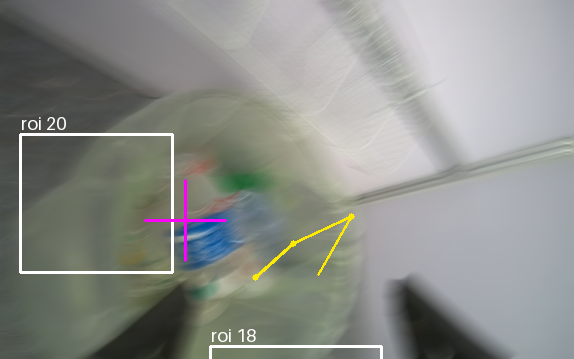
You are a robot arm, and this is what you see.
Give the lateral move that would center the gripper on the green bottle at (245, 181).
Probably 7.0 cm left.
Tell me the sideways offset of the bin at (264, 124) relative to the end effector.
Around 3.1 cm left.
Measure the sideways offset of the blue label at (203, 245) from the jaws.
9.3 cm left, approximately.
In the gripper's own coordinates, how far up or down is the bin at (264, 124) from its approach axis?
Jog 2.7 cm up.
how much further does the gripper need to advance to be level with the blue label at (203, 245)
Estimated 10.6 cm.
